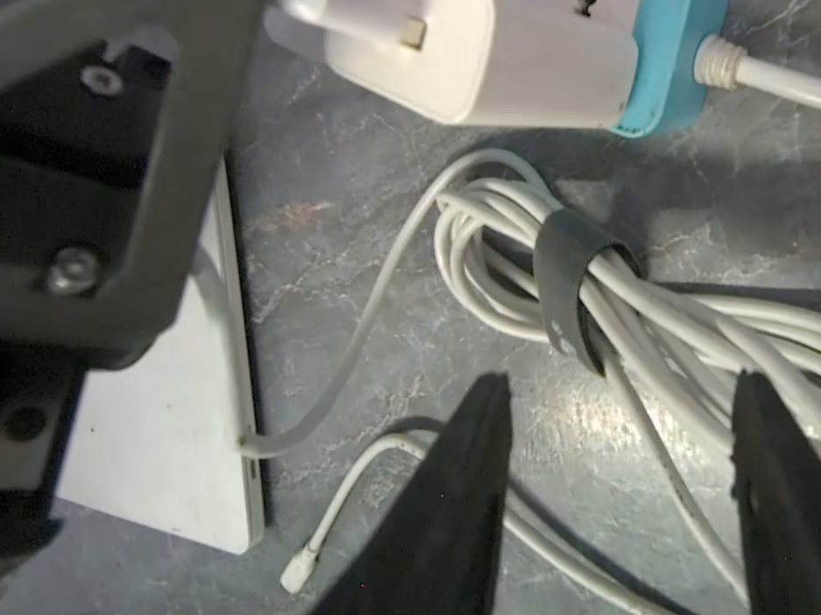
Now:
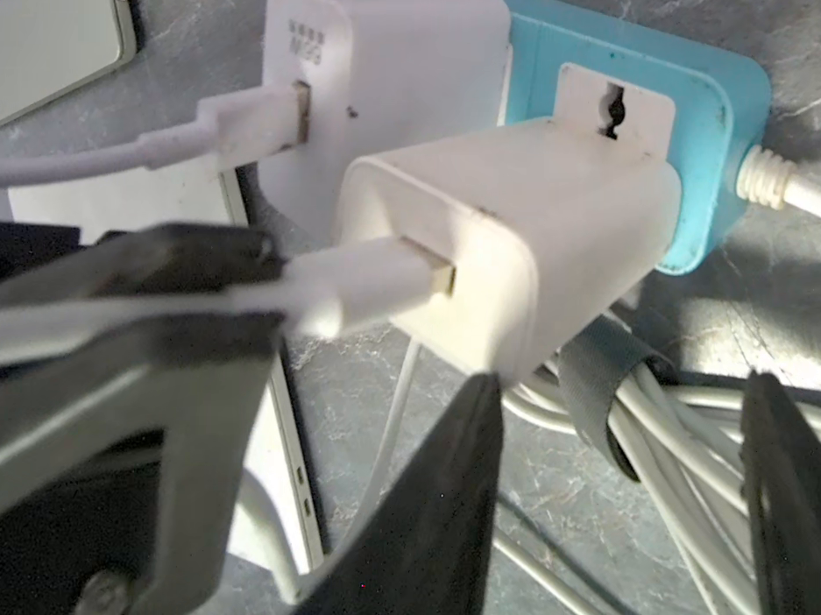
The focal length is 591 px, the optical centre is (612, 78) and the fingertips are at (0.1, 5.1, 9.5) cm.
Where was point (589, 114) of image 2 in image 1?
out of view
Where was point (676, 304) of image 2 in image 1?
[646, 217]
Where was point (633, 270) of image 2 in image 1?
[592, 116]
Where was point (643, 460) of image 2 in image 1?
[609, 321]
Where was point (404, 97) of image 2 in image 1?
out of view
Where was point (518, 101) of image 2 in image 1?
out of view
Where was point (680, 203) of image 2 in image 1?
[638, 66]
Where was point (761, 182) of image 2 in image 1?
[716, 61]
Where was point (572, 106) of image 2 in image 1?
out of view
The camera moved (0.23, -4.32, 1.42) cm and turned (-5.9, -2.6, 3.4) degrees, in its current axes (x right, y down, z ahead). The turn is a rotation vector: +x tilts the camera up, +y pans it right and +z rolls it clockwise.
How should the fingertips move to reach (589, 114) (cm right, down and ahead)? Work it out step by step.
In image 1: out of view, so can't triangulate
Depth ≈ 14.3 cm
Right of the camera = (x - centre x) * depth / focal length = (589 - 612) * 14.3 / 591 = -0.6 cm
Down from the camera = (y - centre y) * depth / focal length = (114 - 78) * 14.3 / 591 = 0.9 cm
Offset = (right, down, depth) - fingertips = (-0.6, 0.9, 14.3) - (0.1, 5.1, 9.5) = (-0.7, -4.2, 4.8) cm
Would closing now pinch that exact spot? no
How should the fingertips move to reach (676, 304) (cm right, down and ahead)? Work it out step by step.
In image 1: (646, 217)
Lens distortion: small
Without the rotation = (646, 217) rotated by (5.9, 2.6, -3.4) degrees = (678, 152)
Parallax in y = 152 - 304 = -152 px
Pixels from centre = 152 - 78 = 74 px
Depth = (focal length * move down - pixels from centre * move ahead) / parallax = (591 * (-4.32) - 74 * 1.42) / (-152) = (-2553.12 - 105.08) / (-152) = -2658.2 / (-152) = 17.5 cm
Right of the camera ≈ 1.9 cm
Down from the camera ≈ 6.3 cm
Offset = (right, down, depth) - fingertips = (1.9, 6.3, 17.5) - (0.1, 5.1, 9.5) = (1.8, 1.2, 8.0) cm
Would closing now pinch that exact spot? no
